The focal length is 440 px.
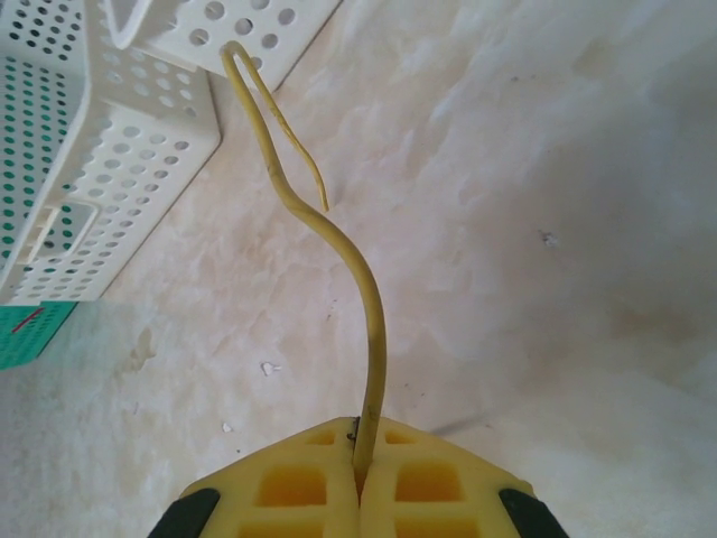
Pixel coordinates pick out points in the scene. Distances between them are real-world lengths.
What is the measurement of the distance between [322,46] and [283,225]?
0.10 metres

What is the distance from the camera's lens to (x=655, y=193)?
0.399 ft

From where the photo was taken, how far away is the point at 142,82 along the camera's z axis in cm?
24.8

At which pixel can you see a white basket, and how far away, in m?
[123,135], 0.246 m

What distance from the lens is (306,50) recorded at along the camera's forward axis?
0.775ft

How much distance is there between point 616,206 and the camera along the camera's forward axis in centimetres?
12.8

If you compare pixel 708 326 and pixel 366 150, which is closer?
pixel 708 326

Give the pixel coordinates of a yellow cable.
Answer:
(376, 325)

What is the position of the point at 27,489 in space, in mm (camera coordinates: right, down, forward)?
(-385, 250, 507)

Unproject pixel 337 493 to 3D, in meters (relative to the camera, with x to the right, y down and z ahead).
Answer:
(-0.003, 0.032, 0.063)

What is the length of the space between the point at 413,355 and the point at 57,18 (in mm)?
555

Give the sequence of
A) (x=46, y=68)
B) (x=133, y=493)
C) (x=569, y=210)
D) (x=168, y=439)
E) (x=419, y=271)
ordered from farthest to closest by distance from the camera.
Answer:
(x=46, y=68)
(x=133, y=493)
(x=168, y=439)
(x=419, y=271)
(x=569, y=210)

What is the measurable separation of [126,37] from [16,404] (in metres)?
0.60

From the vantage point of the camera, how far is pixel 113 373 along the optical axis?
0.37 m

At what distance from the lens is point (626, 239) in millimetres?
126

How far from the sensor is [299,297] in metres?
0.22

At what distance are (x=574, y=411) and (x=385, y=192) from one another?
0.358 ft

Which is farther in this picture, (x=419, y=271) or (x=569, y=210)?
(x=419, y=271)

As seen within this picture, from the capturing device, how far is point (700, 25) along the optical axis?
0.390ft
